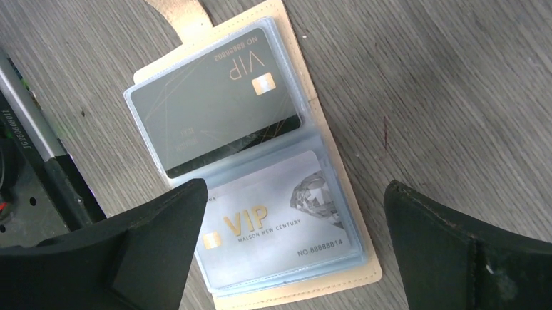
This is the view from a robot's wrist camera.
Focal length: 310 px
Suppose the image is mirrored top-to-bottom; is the pale VIP credit card at (278,224) then positioned lower in it than the dark grey VIP credit card at (214,110)?
No

Reading the picture as a north-up map, is the pale VIP credit card at (278,224) further north than the dark grey VIP credit card at (214,110)?
No

